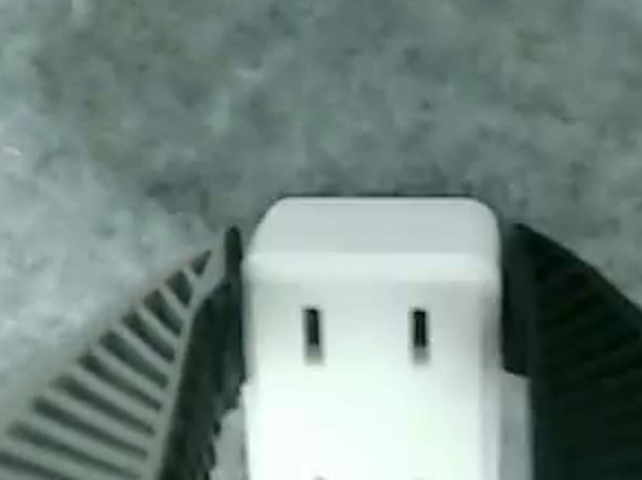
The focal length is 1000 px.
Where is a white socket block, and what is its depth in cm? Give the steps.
Pixel: (368, 290)
Opposite edges: (246, 410), (499, 410)
Span in the image = 499 − 246 = 253 px
Actual span ≈ 3.0 cm
Distance from the camera = focal length × actual span / span in the image = 1000 × 3.0 / 253 = 11.9 cm
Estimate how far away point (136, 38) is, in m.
0.126
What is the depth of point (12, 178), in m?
0.132
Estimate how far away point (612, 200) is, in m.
0.125
